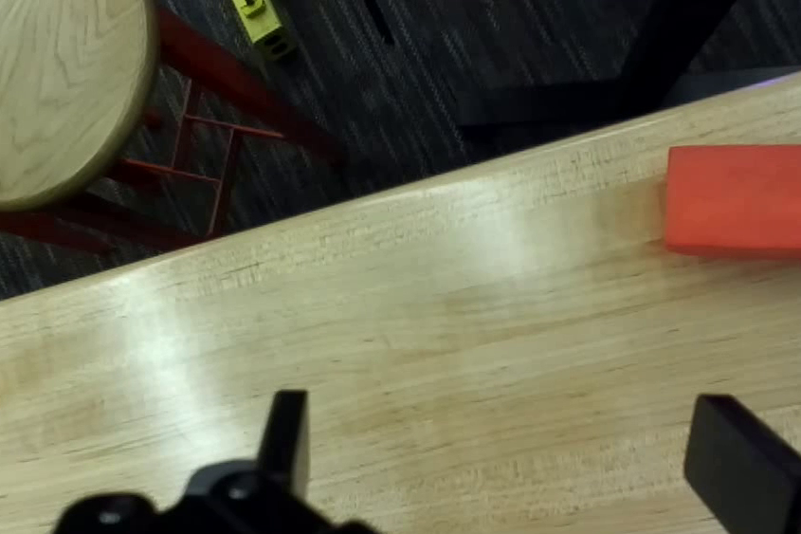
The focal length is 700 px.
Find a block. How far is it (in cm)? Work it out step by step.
Pixel: (766, 200)
Edges: (792, 145), (792, 258)
Size in the image = 258 − 145 = 113 px
Actual size ≈ 4.0 cm
Depth = focal length × actual size ÷ size in the image = 700 × 4.0 ÷ 113 = 24.8 cm
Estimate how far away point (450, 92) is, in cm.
133.5
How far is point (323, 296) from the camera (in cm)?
32.8
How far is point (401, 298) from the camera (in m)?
0.321
